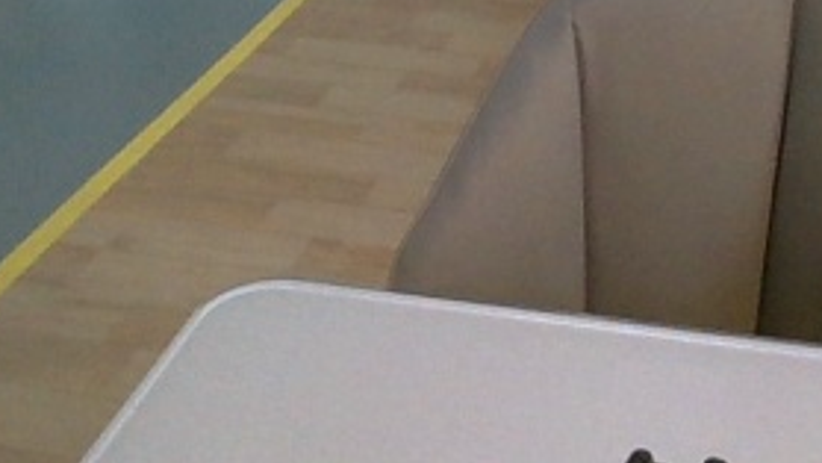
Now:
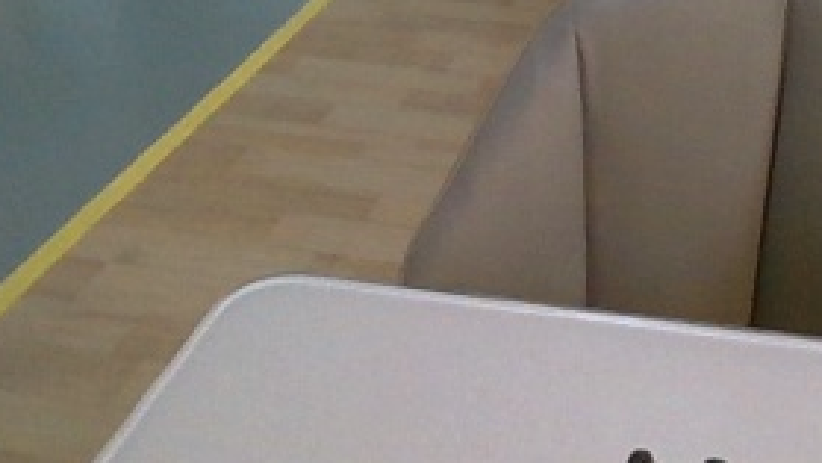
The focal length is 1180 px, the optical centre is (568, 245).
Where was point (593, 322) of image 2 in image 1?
[592, 330]
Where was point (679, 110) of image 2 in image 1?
[682, 103]
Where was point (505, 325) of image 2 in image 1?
[500, 331]
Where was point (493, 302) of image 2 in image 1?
[488, 306]
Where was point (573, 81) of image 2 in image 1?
[570, 73]
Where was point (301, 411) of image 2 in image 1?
[286, 425]
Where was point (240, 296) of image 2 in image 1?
[223, 300]
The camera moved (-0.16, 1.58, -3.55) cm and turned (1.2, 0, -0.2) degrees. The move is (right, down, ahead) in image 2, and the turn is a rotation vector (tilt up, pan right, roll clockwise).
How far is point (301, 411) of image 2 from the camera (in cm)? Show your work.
Match in image 1: (286, 425)
Lens distortion: small
Corrected for the turn = (286, 425) rotated by (-1.2, 0, 0.2) degrees = (284, 449)
Shift in y = 449 - 411 = 38 px
Pixels from centre = 449 - 245 = 204 px
Depth = (focal length * move down - pixels from centre * move ahead) / shift = (1180 * 1.58 - 204 * (-3.55)) / 38 = (1864.4 - (-724.2)) / 38 = 2588.6 / 38 = 68.1 cm
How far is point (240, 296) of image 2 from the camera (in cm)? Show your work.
Match in image 1: (223, 300)
Lens distortion: small
Corrected for the turn = (223, 300) rotated by (-1.2, 0, 0.2) degrees = (222, 324)
Shift in y = 324 - 296 = 28 px
Pixels from centre = 324 - 245 = 79 px
Depth = (focal length * move down - pixels from centre * move ahead) / shift = (1180 * 1.58 - 79 * (-3.55)) / 28 = (1864.4 - (-280.45)) / 28 = 2144.85 / 28 = 76.6 cm
